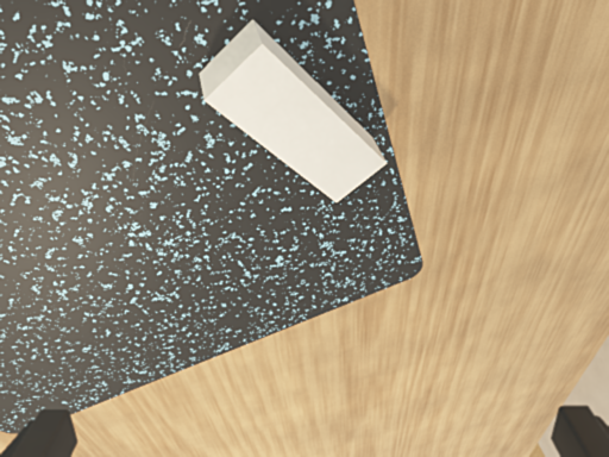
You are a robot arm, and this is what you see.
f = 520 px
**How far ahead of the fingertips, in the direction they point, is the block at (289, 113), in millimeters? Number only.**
133

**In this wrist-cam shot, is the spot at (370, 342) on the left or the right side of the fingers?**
right

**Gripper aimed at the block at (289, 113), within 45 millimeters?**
yes

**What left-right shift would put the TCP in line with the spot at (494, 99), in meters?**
0.089 to the right

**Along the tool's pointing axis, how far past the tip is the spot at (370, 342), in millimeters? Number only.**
242

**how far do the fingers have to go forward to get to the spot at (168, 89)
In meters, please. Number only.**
0.140

